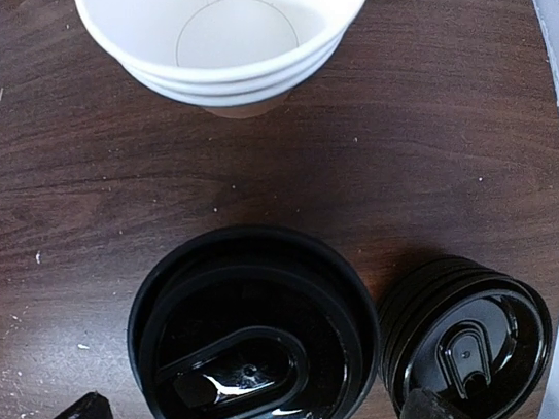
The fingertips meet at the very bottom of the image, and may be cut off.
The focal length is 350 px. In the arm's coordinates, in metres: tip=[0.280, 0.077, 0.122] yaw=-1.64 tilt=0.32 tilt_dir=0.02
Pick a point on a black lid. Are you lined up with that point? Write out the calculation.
Black lid: pixel (253, 325)
Spot straight below the gripper: (258, 401)
Error right in the image ≈ -0.001 m
Error up in the image ≈ 0.026 m
Image right, in the arm's axes = (cos(yaw), sin(yaw)) = (cos(-1.64), sin(-1.64)) = (-0.069, -0.998)
Image up, in the arm's axes = (-sin(yaw), cos(yaw)) = (0.998, -0.069)
Move = error right · image right + error up · image up = -0.001 · (-0.069, -0.998) + 0.026 · (0.998, -0.069) = (0.026, -0.001) m
Goal = tip + move = (0.280, 0.077) + (0.026, -0.001) = (0.306, 0.076) m
Length of the move = √(0.026² + (-0.001)²) = 0.026 m
Lined up (within 0.02 m)? 0.026 ≥ 0.02, so no
